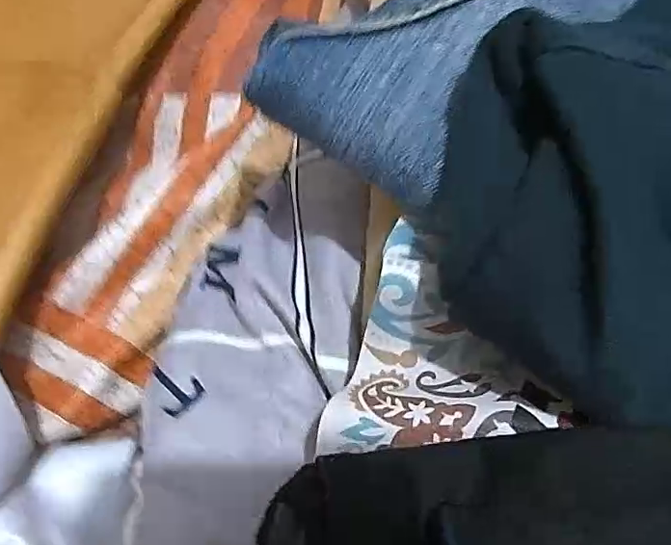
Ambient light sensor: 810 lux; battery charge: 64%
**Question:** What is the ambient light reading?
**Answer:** 810 lux

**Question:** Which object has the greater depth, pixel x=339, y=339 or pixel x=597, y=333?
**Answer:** pixel x=339, y=339

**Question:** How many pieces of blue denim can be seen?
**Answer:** Just one

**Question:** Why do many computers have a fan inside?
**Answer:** A fan moves air over the hot parts to keep them from overheating.

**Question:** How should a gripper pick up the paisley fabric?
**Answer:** Pinch a loose fold and lift gently

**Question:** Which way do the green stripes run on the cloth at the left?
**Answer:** The stripes on that cloth are orange and white, not green.

